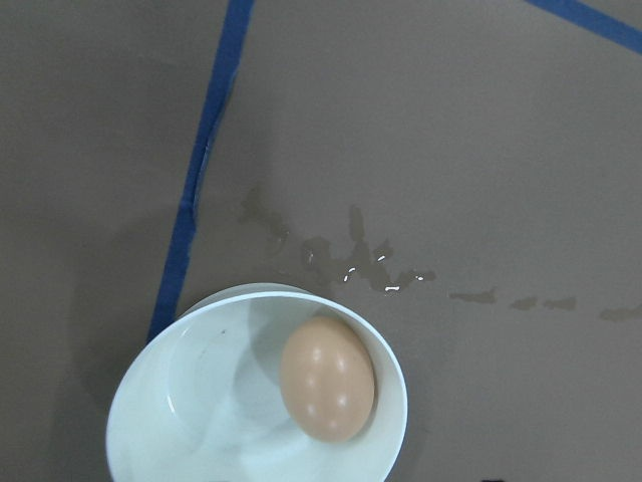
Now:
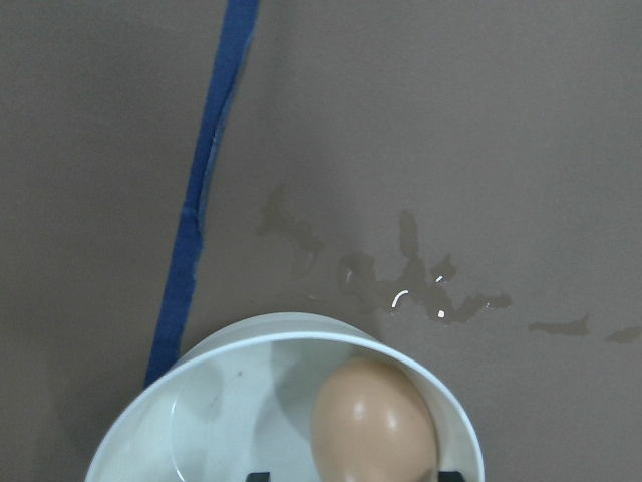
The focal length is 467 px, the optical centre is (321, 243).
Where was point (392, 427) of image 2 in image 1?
[342, 367]
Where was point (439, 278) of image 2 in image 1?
[381, 258]
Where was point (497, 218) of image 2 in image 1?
[423, 212]
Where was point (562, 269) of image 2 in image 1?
[474, 252]
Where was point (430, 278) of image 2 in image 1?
[373, 258]
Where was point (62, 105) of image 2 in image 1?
[88, 120]
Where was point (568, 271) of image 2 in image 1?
[478, 253]
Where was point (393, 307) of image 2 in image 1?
[344, 280]
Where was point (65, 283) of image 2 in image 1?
[86, 259]
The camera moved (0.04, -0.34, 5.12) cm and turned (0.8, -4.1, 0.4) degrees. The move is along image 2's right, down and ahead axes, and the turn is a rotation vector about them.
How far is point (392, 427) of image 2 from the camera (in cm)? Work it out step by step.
In image 1: (342, 367)
Lens distortion: small
Without the rotation = (342, 367) rotated by (-0.8, 4.1, -0.4) degrees = (377, 374)
Disparity in y = 374 - 427 = -53 px
Pixels from centre = 374 - 243 = 131 px
Depth = (focal length × move down - pixels from centre × move ahead) / disparity = (467 × (-0.34) - 131 × 5.12) / (-53) = (-158.78 - 670.72) / (-53) = -829.5 / (-53) = 15.7 cm
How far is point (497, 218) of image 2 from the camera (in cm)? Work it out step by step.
In image 1: (423, 212)
Lens distortion: small
Without the rotation = (423, 212) rotated by (-0.8, 4.1, -0.4) degrees = (458, 217)
Disparity in x = 458 - 497 = -39 px
Pixels from centre = 458 - 321 = 137 px
Depth = (focal length × move right - pixels from centre × move ahead) / disparity = (467 × 0.04 - 137 × 5.12) / (-39) = (18.68 - 701.44) / (-39) = -682.76 / (-39) = 17.5 cm
